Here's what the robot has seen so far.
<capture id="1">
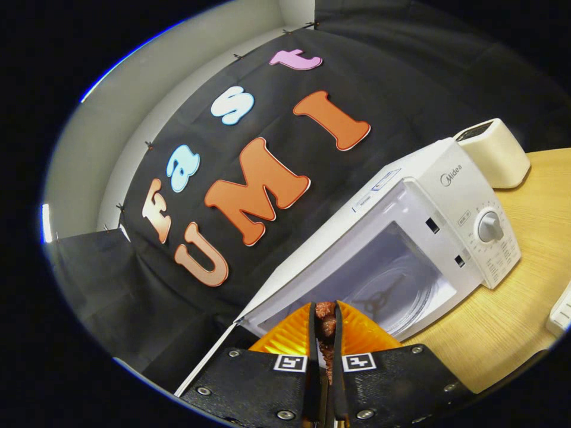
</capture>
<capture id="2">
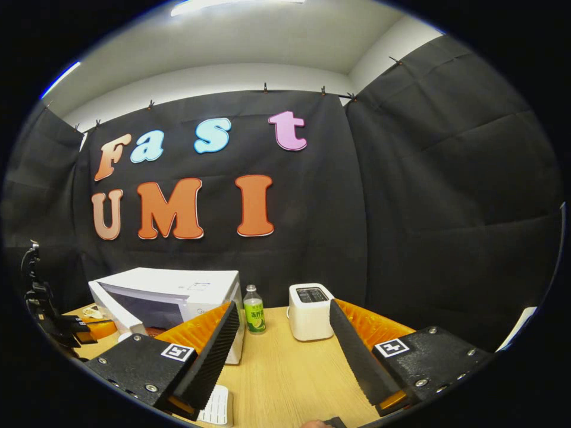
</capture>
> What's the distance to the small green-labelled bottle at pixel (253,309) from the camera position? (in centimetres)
Approximately 53.0 cm.
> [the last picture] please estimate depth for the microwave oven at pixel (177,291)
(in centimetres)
Roughly 35.6 cm from the viewpoint.
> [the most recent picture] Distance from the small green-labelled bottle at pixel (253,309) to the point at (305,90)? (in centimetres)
About 140.4 cm.
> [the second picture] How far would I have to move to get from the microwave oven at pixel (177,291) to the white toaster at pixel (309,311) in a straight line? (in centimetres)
Best guess: 34.0 cm.
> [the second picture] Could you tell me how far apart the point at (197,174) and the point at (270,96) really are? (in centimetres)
I get 70.6 cm.
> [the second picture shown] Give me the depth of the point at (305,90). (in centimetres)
Estimated at 103.0 cm.
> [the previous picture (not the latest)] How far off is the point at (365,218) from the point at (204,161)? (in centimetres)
They're about 77.6 cm apart.
